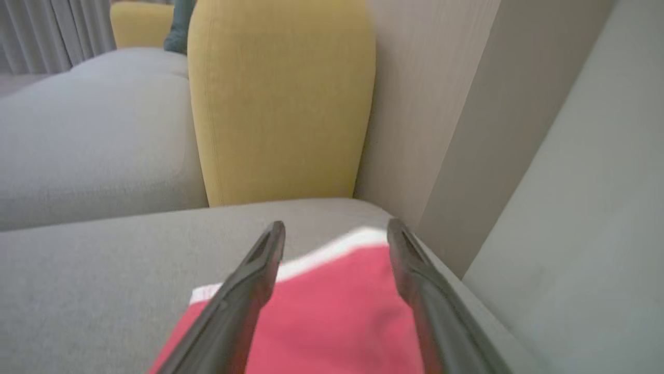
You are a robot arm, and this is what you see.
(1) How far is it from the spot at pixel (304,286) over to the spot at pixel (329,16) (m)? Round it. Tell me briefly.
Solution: Just about 0.37 m.
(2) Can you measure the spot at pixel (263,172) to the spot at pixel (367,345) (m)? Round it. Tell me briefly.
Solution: Best guess: 0.34 m.
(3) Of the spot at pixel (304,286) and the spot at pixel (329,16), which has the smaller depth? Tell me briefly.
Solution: The spot at pixel (304,286) is nearer the lens.
